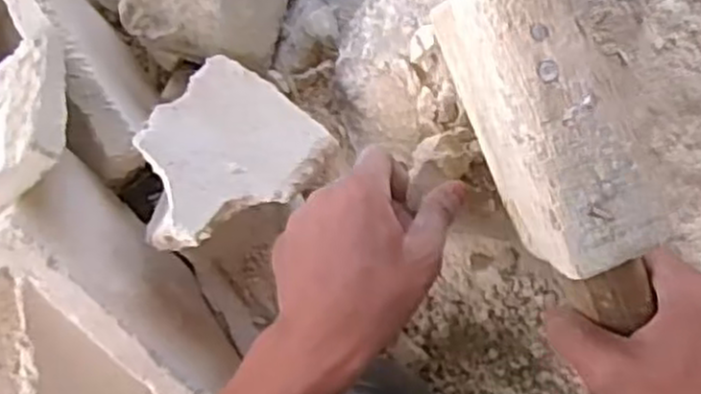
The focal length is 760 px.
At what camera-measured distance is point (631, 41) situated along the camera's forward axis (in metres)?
0.46

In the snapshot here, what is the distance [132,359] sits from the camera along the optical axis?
0.44 metres

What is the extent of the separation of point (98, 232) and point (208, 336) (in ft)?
0.33

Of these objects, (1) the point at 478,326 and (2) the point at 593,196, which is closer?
(2) the point at 593,196

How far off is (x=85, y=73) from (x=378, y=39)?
18.4 cm

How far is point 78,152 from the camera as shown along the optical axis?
1.598 feet

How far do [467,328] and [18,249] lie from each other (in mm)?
280

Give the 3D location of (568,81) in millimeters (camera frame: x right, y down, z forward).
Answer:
(93, -50, 326)

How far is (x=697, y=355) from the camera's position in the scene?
0.35 m

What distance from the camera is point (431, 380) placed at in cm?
51.8

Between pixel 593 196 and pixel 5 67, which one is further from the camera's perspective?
pixel 5 67

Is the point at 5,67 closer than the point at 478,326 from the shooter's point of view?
Yes

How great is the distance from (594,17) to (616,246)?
7.00 inches

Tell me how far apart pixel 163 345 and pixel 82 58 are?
0.604ft

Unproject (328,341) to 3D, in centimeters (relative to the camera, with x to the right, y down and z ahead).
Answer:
(-1.0, 6.8, 36.6)

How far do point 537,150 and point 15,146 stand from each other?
271mm

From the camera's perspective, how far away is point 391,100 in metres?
0.47

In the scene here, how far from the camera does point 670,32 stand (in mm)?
477

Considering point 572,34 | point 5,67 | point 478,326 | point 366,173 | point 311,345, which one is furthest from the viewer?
point 478,326

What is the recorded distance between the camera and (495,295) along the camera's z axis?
0.50 metres

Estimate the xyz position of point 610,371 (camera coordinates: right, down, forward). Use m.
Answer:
(0.118, 0.079, 0.356)

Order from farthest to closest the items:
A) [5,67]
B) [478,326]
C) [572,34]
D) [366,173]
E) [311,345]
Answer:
[478,326] → [5,67] → [366,173] → [311,345] → [572,34]

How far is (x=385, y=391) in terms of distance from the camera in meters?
0.45
